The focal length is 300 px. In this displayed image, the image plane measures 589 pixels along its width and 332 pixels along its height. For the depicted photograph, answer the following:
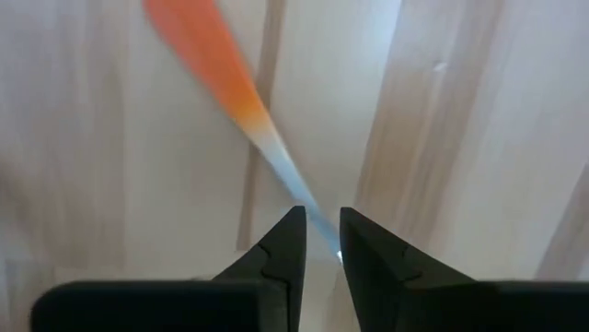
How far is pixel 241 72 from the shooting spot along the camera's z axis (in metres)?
0.111

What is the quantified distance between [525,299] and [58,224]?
0.170m

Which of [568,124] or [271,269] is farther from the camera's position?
[568,124]

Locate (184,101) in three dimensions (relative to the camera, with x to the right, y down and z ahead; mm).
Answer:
(-43, -25, 115)

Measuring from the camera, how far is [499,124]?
0.121m

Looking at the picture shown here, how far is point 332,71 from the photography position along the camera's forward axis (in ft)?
0.369

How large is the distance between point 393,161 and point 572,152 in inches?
3.13

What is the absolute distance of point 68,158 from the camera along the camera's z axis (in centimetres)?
12.6

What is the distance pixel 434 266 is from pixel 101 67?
0.129 meters

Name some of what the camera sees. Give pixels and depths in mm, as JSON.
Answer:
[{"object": "orange handle", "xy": [198, 46], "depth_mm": 107}]

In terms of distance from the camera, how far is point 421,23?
110mm

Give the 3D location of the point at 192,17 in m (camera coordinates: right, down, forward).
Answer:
(-0.036, -0.053, 0.105)

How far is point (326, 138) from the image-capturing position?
0.121m

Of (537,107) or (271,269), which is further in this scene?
(537,107)

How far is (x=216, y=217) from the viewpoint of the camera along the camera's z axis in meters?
0.133

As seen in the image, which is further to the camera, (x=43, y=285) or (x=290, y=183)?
(x=43, y=285)

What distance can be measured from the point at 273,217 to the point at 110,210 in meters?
0.074

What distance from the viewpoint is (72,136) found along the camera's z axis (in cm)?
12.2
